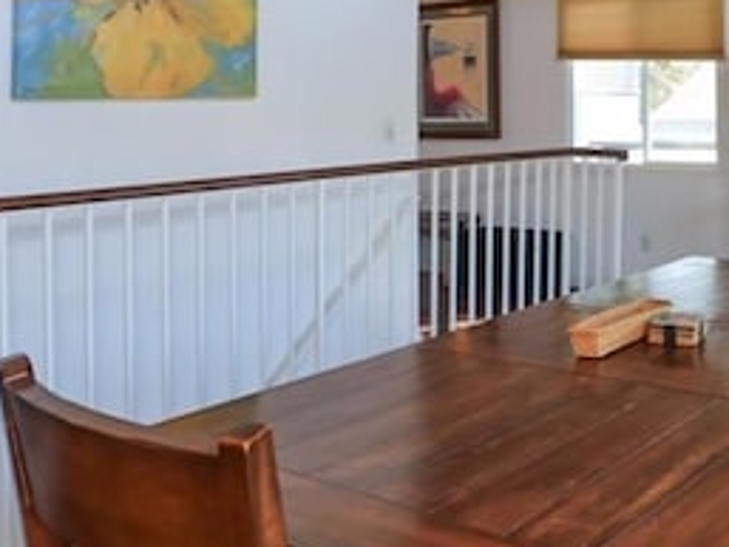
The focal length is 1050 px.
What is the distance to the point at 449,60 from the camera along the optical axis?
25.8ft

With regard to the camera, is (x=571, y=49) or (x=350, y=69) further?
(x=571, y=49)

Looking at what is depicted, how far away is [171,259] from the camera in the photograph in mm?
3902

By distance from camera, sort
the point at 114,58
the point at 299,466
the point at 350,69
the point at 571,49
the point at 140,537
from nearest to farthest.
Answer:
the point at 140,537 → the point at 299,466 → the point at 114,58 → the point at 350,69 → the point at 571,49

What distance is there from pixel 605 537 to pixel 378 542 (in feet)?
0.88

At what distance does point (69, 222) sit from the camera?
367 cm

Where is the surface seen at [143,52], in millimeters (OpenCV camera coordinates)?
(-747, -769, 3854)

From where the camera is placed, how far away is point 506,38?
751 centimetres

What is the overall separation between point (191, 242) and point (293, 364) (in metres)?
0.66

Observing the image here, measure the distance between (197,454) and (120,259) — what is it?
9.61 ft

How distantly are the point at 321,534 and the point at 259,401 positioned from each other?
23.1 inches

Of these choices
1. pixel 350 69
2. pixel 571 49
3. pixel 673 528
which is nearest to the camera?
pixel 673 528

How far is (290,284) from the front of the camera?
4.29 m

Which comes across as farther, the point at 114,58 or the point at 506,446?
the point at 114,58

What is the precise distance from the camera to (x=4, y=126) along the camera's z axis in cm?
354

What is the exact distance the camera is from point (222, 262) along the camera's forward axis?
4.13m

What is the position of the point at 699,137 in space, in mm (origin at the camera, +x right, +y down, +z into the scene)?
(2217, -907, 6726)

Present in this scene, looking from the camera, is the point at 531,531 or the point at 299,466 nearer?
the point at 531,531

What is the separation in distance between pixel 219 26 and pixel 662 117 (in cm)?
377

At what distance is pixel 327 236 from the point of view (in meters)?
4.52

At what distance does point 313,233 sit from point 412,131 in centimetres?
94

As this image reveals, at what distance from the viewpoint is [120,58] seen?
3.80m

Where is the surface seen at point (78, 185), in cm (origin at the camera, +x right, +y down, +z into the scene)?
(-94, -29, 375)
